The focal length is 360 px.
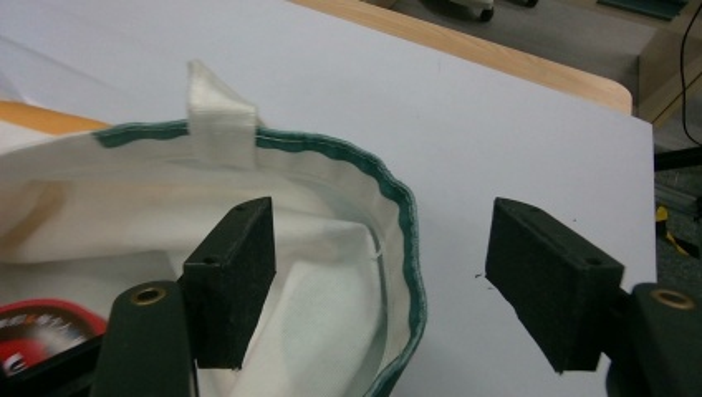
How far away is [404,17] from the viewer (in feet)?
1.51

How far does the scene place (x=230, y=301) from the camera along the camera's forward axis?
69 mm

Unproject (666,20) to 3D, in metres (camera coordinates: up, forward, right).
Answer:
(0.529, 1.067, 0.940)

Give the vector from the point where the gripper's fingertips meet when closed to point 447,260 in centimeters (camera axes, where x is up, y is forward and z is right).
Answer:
(-3.3, 11.6, 5.3)

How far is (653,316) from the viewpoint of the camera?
5.6cm

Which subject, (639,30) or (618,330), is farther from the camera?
(639,30)

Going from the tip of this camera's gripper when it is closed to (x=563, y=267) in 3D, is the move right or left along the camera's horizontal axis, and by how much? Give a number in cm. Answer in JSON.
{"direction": "right", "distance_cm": 3.2}

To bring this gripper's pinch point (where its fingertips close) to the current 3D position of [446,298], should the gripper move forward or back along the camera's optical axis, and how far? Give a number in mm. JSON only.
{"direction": "forward", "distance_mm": 100}

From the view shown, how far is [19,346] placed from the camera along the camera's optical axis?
0.11 metres

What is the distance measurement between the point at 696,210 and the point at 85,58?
1490 millimetres

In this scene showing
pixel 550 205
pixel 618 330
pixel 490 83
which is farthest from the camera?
pixel 490 83

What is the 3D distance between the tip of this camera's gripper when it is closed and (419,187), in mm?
157

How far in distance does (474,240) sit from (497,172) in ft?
0.23

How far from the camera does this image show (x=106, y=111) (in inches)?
11.42

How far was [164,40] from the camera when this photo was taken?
0.36 metres

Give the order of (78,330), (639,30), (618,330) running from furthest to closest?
(639,30) → (78,330) → (618,330)

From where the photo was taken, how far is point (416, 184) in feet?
0.87

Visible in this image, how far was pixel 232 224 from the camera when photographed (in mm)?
83

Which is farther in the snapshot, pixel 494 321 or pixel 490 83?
pixel 490 83

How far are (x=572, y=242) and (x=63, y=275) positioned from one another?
0.806 ft

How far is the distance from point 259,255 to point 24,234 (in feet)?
0.59

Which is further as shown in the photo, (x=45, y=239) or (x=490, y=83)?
(x=490, y=83)

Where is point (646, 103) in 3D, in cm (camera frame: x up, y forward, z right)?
(34.2, 128.7, 106.8)

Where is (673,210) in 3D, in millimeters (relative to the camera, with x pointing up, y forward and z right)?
(-39, 1068, 965)

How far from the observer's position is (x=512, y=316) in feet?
0.68

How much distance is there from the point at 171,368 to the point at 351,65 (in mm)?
341

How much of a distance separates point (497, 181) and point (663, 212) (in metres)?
1.14
